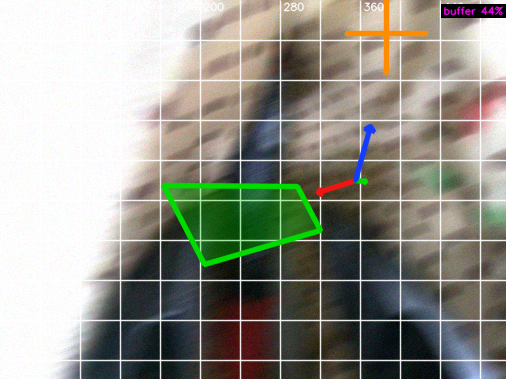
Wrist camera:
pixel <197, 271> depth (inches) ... 3
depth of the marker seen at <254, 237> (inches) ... 4
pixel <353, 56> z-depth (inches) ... 3
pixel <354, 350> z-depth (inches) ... 3
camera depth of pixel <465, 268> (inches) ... 3
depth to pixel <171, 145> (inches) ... 3
